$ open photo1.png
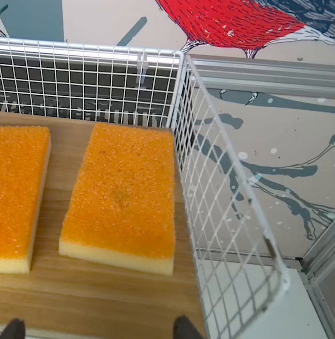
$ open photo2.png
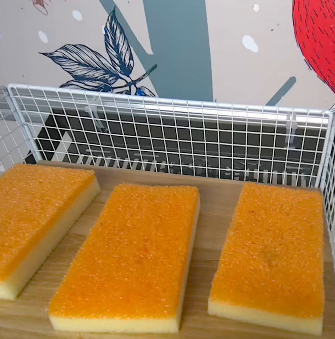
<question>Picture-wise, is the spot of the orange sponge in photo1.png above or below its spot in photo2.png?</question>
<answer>Above.</answer>
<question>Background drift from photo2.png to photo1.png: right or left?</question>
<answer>Left.</answer>
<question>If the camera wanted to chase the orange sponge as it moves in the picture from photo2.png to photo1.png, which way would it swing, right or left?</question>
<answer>Left.</answer>
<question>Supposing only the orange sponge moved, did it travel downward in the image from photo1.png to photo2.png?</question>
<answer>Yes.</answer>
